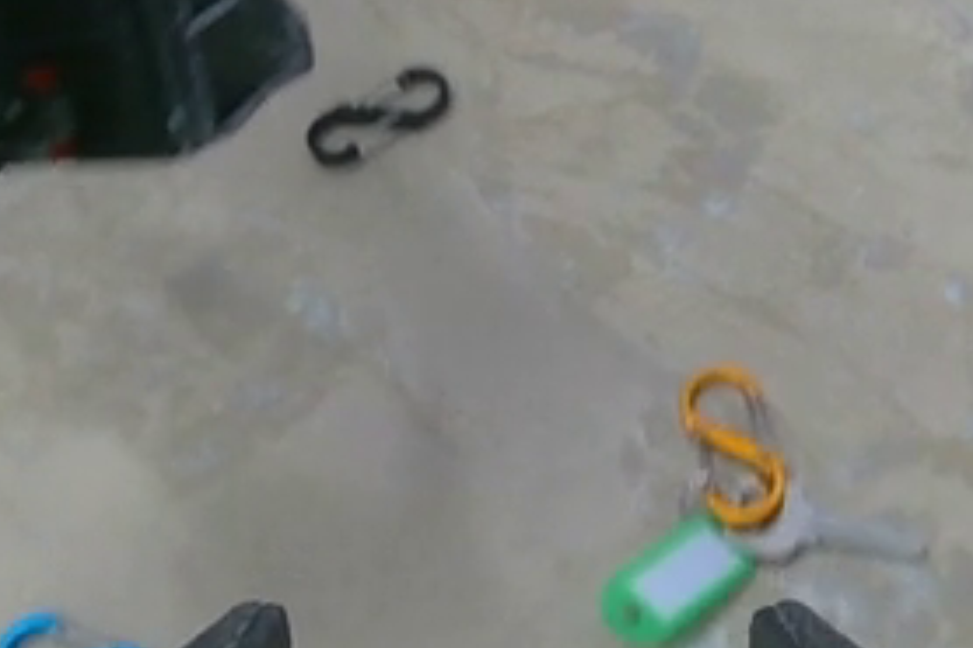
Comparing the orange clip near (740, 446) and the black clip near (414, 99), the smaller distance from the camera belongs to the orange clip.
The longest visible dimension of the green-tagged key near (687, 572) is 3.8 cm.
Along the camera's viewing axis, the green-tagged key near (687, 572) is 36.2 cm out.
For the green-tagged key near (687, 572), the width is 2.3 cm.
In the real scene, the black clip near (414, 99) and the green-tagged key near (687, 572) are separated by 19.7 cm, point to point.
